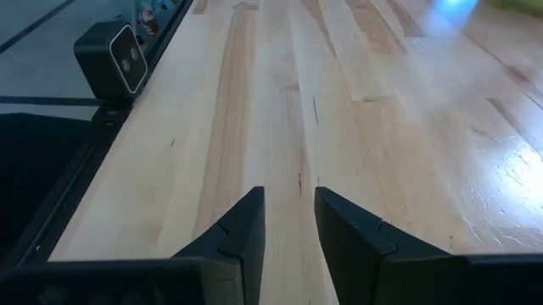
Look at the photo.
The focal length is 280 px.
<question>Tell me how much more distant pixel (228,35) is than pixel (529,205). Reply in plain English.</question>
<answer>My estimate is 5.9 inches.</answer>
<question>Is pixel (211,87) nearer than 17 inches to the camera or not?</question>
<answer>yes</answer>
<question>Could you estimate how far pixel (188,40) is from the camera? Reply in plain English.</question>
<answer>I'd estimate 12.2 inches.</answer>
<question>How far off is pixel (433,129) from whoever took this picture? Reply in plain English.</question>
<answer>About 8.7 inches.</answer>
<question>Pixel (433,129) from pixel (529,115), distance? Reply in plain English.</question>
<answer>Around 3.8 inches, point to point.</answer>
<question>How far back from the lens is pixel (529,115)? Reply in plain English.</question>
<answer>Roughly 9.5 inches.</answer>
<question>Pixel (211,87) is how far from pixel (529,205)? Reply in plain English.</question>
<answer>Just about 9.8 inches.</answer>
